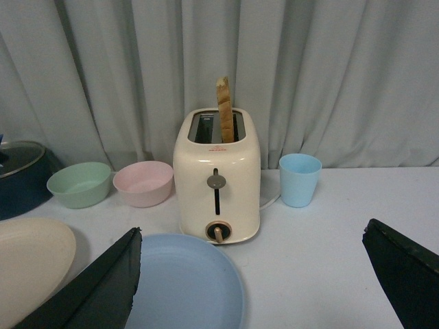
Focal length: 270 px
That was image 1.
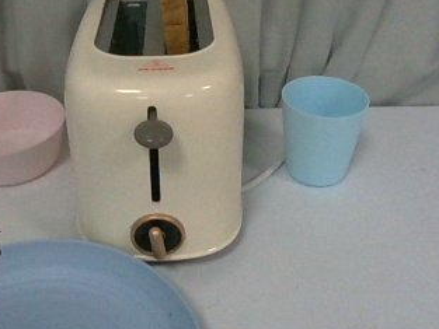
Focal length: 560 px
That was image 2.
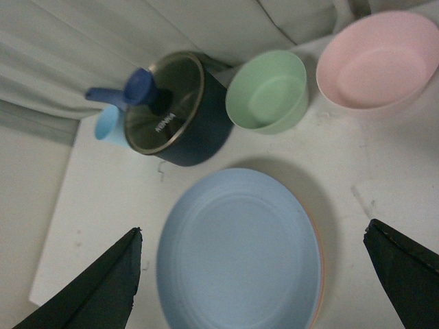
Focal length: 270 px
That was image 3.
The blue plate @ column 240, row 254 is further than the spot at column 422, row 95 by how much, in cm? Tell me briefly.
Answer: 6.2cm, approximately.
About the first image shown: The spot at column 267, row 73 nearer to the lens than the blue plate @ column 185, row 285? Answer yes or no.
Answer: No
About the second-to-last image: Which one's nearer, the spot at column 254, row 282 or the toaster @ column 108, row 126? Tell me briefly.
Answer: The toaster @ column 108, row 126, by the look of it.
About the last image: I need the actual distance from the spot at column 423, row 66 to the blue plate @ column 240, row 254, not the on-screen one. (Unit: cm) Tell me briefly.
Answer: Estimated: 29.3cm.
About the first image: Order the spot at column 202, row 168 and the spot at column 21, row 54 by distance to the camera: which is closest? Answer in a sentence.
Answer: It looks like the spot at column 202, row 168 is nearer.
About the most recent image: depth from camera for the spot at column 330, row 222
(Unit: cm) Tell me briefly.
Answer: Roughly 30.3cm.
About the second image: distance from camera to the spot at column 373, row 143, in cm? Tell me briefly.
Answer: About 59.2cm.
